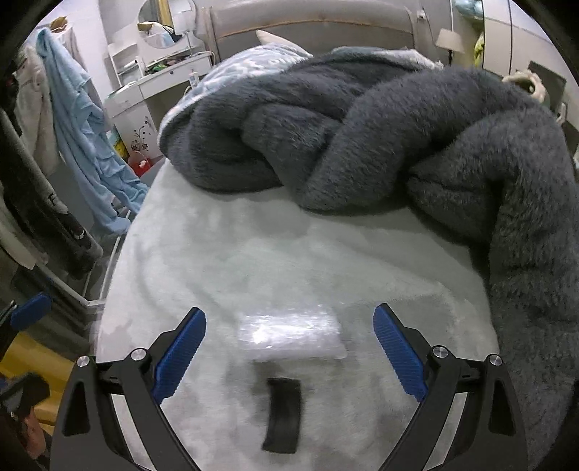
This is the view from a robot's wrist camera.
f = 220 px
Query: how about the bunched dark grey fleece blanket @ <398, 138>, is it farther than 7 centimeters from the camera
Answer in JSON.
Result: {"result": true}
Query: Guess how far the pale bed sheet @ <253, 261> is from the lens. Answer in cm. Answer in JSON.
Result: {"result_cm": 19.7}
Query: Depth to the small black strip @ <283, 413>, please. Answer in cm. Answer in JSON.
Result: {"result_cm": 11.1}
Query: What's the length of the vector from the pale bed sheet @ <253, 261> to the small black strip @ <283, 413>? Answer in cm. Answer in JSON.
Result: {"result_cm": 12.9}
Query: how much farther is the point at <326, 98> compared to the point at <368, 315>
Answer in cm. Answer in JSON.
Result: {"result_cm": 5.2}
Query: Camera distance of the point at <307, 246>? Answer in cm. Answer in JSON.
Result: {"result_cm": 20.0}
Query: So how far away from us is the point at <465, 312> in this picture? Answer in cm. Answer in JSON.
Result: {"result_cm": 13.5}
